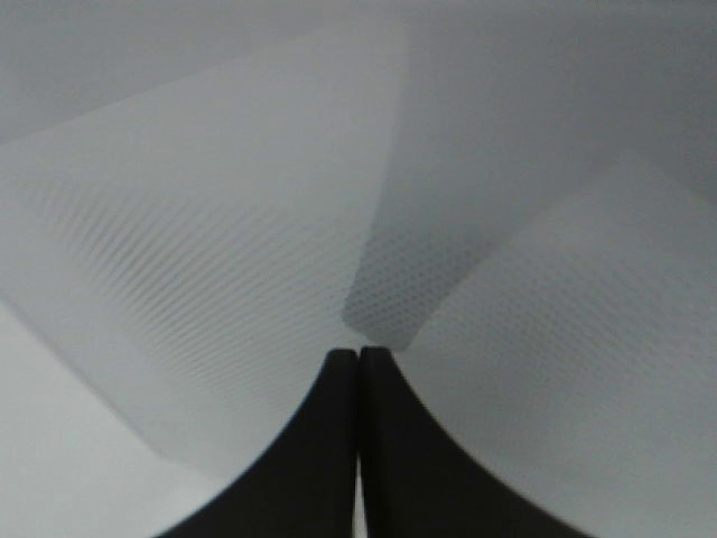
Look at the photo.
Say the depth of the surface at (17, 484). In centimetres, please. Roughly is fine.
about 30 cm
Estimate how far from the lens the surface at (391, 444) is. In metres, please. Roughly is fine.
about 0.08 m
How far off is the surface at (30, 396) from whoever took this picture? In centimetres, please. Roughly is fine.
about 33 cm
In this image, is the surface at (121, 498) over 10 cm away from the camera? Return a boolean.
true
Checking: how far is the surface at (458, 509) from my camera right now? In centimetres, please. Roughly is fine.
about 6 cm
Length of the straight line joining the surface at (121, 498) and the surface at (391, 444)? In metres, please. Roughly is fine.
about 0.26 m
